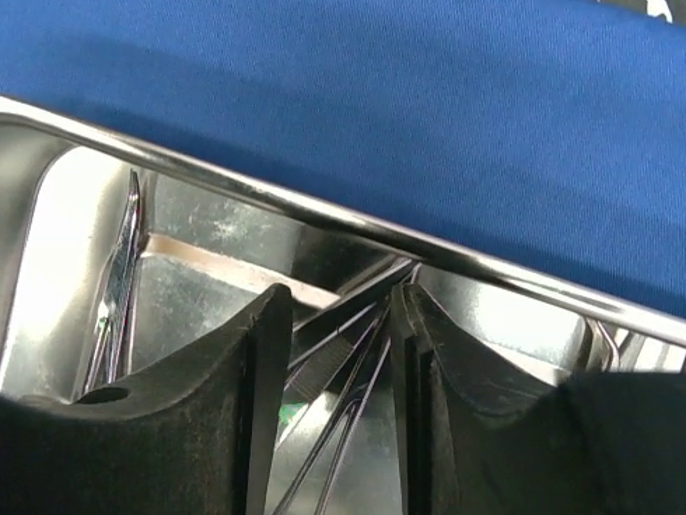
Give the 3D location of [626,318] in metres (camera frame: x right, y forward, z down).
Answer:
(0.056, 0.107, 0.012)

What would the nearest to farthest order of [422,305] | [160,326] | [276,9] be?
1. [422,305]
2. [276,9]
3. [160,326]

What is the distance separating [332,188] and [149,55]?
0.061 m

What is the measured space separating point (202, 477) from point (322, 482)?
0.374 ft

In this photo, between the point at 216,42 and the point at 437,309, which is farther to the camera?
the point at 216,42

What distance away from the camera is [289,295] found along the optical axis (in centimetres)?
14.0

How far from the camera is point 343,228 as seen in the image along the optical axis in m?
0.112

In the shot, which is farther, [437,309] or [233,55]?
[233,55]

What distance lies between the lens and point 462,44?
0.459 feet

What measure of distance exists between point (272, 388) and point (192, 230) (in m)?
0.062

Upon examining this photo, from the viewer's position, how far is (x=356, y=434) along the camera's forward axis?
16.6cm

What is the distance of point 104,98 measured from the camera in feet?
0.499

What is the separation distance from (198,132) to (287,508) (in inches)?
4.54

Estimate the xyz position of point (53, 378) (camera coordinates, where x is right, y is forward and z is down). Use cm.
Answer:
(-8.8, 17.3, 3.7)

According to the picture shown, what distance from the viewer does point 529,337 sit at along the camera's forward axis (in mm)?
155

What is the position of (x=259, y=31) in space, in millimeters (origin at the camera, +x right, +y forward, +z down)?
(-22, 144, -60)

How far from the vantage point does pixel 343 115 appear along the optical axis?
0.147 meters

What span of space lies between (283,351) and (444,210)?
57 millimetres

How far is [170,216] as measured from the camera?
0.159 m

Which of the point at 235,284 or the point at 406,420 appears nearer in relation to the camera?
the point at 406,420

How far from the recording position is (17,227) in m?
0.162

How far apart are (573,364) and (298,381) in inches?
3.11

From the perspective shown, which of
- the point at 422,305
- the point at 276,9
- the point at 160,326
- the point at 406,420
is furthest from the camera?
the point at 160,326
